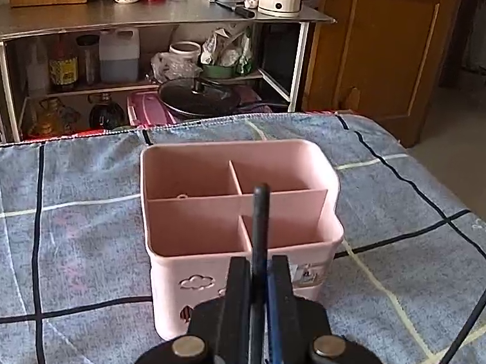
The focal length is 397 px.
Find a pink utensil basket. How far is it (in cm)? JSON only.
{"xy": [238, 199], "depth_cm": 29.8}
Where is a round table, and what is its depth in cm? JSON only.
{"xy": [3, 238], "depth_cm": 37.0}
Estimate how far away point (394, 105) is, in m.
1.852
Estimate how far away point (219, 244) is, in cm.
31.3
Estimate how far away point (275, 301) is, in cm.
9.4
